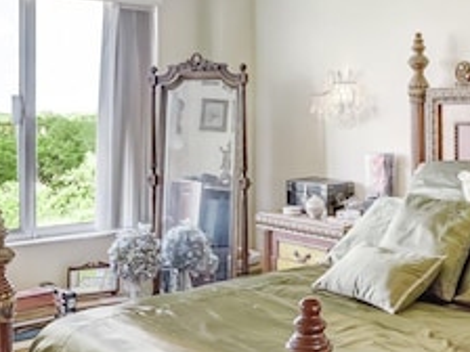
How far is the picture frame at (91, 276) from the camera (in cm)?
444.5
